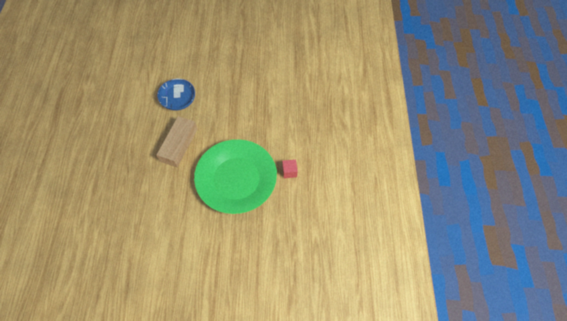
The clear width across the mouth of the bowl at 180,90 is 8.2 cm.
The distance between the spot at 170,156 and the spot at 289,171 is 24.8 cm.
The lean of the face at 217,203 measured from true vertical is 64 degrees.
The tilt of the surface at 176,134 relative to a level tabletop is 0 degrees.
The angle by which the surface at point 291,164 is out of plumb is 90 degrees.
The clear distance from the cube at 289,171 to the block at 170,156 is 20.8 cm.
